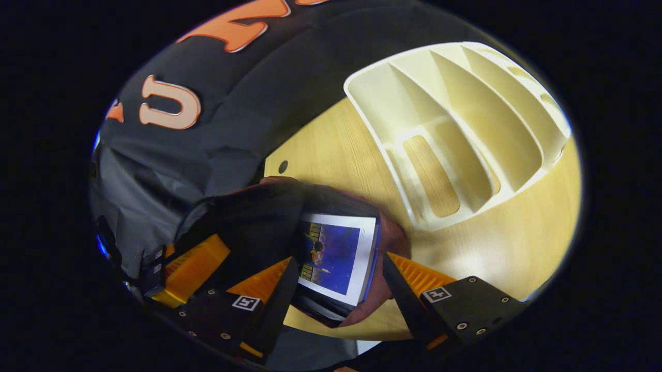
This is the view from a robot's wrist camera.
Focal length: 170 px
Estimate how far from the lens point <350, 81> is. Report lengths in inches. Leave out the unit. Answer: 7.2
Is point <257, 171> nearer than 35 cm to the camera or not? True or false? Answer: False
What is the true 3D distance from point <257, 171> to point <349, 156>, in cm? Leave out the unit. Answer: 47.9
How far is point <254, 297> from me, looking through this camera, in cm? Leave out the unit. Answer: 7.5
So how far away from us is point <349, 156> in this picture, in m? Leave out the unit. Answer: 0.398
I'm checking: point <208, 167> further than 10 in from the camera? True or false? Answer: True
